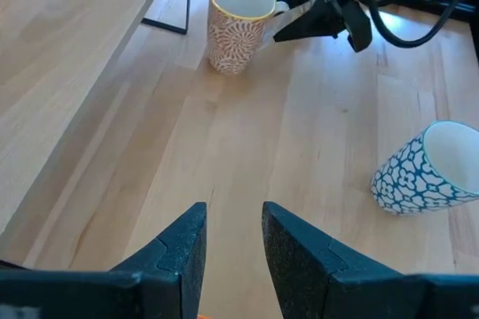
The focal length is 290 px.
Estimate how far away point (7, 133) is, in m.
0.198
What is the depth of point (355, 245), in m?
0.342
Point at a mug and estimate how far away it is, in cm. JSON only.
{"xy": [431, 177], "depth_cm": 28.1}
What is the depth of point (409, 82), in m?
0.477
